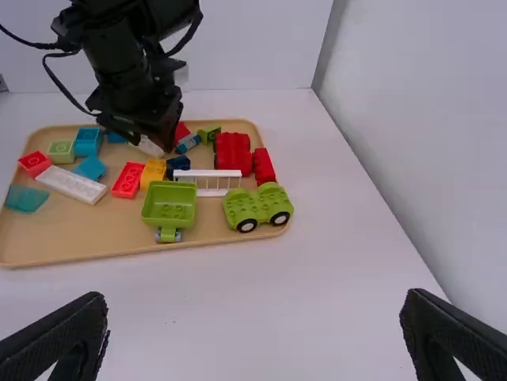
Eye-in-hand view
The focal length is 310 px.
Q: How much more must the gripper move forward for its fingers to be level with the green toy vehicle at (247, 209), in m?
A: Close to 0.307 meters.
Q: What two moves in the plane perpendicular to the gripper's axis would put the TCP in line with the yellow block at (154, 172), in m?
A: Move the gripper 0.150 meters to the left and 0.098 meters down.
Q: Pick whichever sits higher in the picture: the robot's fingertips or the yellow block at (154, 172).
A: In the picture, the yellow block at (154, 172) appears higher than the robot's fingertips.
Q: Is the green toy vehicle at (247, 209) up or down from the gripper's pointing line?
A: It's down in the gripper's frame.
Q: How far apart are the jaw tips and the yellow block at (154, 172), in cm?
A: Looks like 39.8 centimeters.
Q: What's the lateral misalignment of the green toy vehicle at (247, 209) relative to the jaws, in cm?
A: Estimate: 1.2 centimeters to the left.
